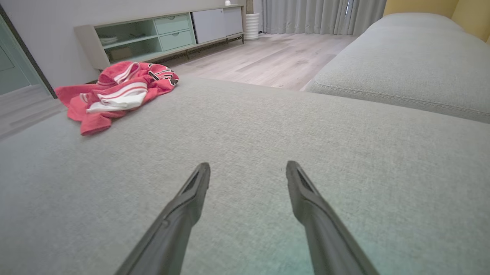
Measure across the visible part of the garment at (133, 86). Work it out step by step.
True size ≈ 22.4 cm
Edges: (67, 114), (172, 70)
Size in the image = √((172 − 67)² + (114 − 70)²) = 114 px
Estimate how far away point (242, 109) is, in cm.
28.8
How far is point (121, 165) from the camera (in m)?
0.22
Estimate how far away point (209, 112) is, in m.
0.29
